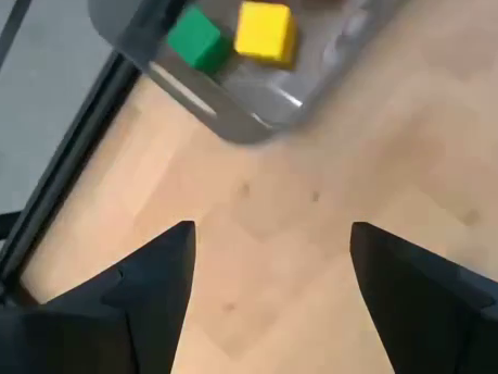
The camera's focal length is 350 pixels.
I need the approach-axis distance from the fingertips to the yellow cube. The yellow cube is 13.4 cm ahead.
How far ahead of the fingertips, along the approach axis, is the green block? Approximately 15.0 cm.
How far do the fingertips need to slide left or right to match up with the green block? Something like 3.8 cm left.
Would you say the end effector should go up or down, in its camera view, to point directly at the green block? Up.
